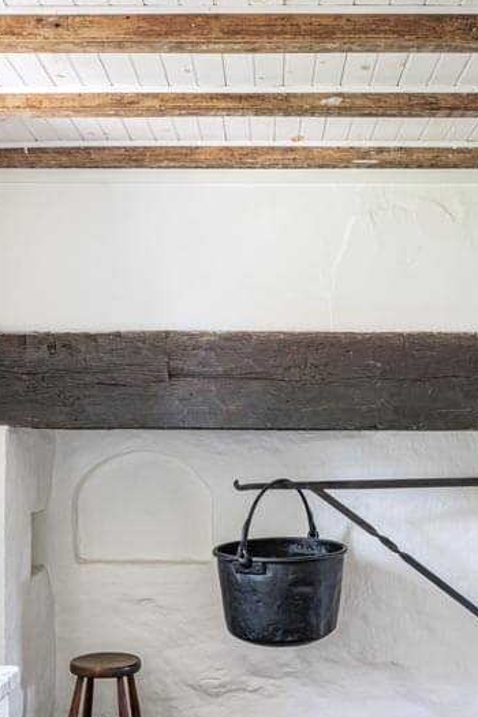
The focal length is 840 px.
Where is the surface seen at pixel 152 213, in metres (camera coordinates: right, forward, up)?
(-0.32, 3.26, 0.53)

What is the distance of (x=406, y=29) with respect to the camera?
2.26 meters

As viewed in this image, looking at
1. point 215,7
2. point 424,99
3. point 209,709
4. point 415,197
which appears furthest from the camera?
point 209,709

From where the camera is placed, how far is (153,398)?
3.17 meters

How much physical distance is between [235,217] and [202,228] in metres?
0.13

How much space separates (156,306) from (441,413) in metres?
1.14

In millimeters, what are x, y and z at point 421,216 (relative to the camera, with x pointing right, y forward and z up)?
(681, 3225, 518)

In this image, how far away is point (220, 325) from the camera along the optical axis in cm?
319

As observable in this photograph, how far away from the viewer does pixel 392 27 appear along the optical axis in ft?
7.38

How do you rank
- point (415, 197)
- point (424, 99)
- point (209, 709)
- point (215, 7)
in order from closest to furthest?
1. point (215, 7)
2. point (424, 99)
3. point (415, 197)
4. point (209, 709)

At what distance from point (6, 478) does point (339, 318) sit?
1401mm

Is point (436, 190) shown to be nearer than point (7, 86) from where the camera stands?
No

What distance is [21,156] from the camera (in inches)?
128

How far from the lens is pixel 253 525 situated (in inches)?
155

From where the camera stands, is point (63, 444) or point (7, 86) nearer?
point (7, 86)

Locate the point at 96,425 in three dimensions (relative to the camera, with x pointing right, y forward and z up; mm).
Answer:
(-536, 3186, -259)

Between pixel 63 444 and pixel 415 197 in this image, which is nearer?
pixel 415 197

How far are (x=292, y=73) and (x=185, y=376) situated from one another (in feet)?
3.71

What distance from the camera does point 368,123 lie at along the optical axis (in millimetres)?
2905

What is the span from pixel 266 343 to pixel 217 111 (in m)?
0.83

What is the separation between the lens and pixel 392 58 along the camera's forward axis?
97.6 inches

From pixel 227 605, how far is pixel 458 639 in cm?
126

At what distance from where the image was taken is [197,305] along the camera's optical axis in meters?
3.20
